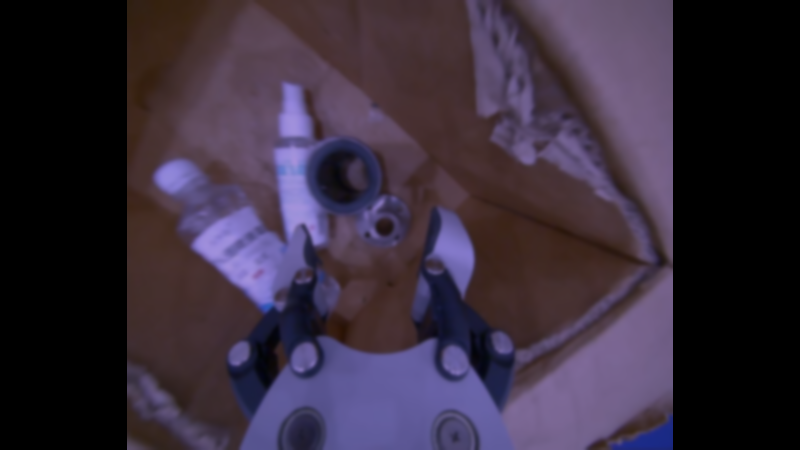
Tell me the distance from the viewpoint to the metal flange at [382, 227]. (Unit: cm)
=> 20.7 centimetres or so.
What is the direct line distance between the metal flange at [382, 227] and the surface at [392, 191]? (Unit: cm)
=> Roughly 3.7 centimetres.
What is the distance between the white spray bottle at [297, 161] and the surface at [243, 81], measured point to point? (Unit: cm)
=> Roughly 8.8 centimetres.
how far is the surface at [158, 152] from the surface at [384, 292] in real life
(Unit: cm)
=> It comes to 25.9 centimetres.
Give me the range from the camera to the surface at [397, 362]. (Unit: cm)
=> Depth: 6.5 centimetres.
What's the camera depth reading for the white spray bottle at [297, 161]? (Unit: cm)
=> Somewhere near 16.5 centimetres.
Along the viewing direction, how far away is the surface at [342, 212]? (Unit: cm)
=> 16.9 centimetres, roughly.
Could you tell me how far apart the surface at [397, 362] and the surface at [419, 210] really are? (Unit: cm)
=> About 16.4 centimetres, straight-line.
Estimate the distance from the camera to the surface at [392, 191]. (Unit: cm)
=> The surface at [392, 191] sits about 20.7 centimetres away.
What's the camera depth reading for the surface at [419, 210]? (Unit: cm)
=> Maybe 21.6 centimetres.
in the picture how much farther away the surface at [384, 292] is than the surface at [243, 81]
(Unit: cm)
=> Looks like 6.4 centimetres.
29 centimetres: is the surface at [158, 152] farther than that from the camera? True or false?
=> False.
